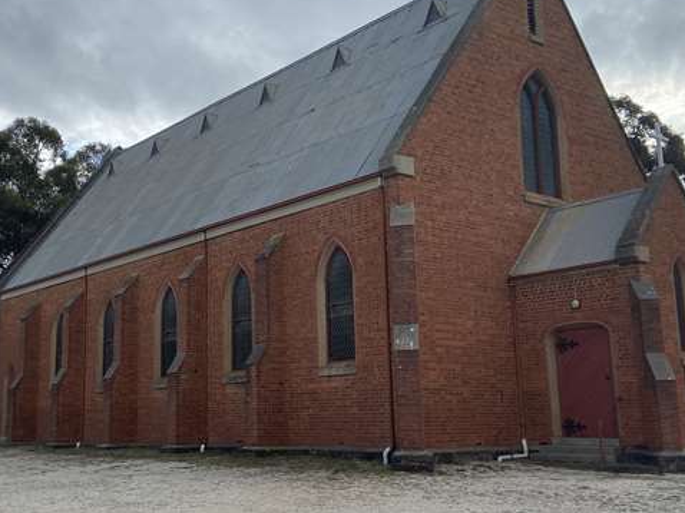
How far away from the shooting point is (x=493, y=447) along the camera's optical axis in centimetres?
1887

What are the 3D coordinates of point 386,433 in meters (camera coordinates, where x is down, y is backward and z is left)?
(3.52, -17.99, -0.85)

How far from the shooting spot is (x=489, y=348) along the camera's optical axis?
63.9ft

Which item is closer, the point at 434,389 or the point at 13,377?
the point at 434,389

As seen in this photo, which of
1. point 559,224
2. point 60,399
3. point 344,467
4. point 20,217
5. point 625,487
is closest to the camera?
point 625,487

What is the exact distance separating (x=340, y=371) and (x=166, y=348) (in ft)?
26.6

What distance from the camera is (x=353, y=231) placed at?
64.1 feet

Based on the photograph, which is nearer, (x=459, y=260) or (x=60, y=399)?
(x=459, y=260)

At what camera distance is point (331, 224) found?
20066 mm

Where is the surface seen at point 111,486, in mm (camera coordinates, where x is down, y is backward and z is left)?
(4038, -15469, 4056)

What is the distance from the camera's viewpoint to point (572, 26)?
23554 mm

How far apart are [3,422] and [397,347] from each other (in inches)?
876

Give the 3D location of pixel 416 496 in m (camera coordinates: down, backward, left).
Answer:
(3.53, -13.37, -1.07)

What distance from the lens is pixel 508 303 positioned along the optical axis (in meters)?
20.1

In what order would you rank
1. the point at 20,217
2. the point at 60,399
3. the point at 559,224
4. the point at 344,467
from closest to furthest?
the point at 344,467, the point at 559,224, the point at 60,399, the point at 20,217

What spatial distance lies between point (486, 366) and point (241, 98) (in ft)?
50.7

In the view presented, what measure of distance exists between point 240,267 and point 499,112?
24.4ft

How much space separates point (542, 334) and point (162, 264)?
455 inches

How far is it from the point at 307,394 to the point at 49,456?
869cm

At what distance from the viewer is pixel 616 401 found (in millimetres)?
17939

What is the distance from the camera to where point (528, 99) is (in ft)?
73.3

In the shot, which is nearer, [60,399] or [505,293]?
[505,293]

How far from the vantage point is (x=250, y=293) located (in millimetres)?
22750
